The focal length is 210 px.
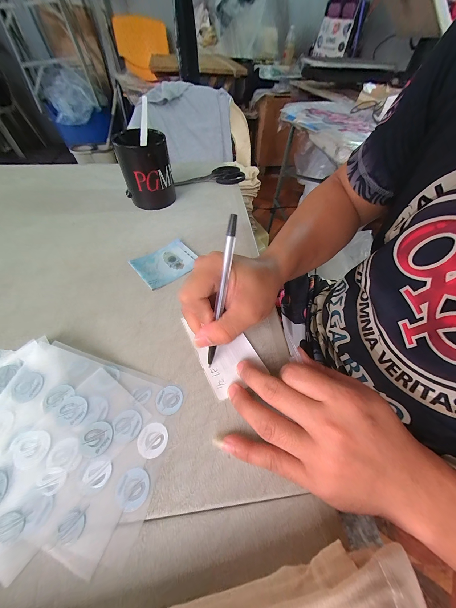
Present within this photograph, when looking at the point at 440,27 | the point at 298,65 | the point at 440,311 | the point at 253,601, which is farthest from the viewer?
the point at 298,65

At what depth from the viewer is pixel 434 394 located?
20.2 cm

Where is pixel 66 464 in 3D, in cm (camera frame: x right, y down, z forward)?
(-12.5, 12.4, 16.2)

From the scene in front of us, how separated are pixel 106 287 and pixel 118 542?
0.237 metres

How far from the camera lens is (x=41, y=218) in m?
0.348

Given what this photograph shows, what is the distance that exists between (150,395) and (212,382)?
0.194 ft

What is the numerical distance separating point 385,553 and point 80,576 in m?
0.192

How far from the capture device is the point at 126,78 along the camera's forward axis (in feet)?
5.738

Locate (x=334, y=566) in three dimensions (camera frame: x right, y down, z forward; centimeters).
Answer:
(6.2, 15.3, 12.1)

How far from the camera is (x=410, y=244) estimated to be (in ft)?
0.676

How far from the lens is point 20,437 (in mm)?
167

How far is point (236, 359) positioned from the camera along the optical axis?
0.713 ft

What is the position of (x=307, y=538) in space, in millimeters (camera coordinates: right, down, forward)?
(55, 162, 144)

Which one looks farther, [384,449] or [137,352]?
[137,352]

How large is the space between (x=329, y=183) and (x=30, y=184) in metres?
0.549

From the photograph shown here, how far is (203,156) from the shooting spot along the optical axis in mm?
842

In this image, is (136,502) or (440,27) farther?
(440,27)

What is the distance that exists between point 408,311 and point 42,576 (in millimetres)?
371

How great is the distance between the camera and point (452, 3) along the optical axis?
1.295 metres

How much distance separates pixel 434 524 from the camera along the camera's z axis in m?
0.139

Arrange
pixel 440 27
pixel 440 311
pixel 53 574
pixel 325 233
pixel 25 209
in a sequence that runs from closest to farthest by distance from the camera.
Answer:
pixel 53 574 < pixel 440 311 < pixel 325 233 < pixel 25 209 < pixel 440 27

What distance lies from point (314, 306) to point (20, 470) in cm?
44.3

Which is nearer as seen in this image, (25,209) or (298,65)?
(25,209)
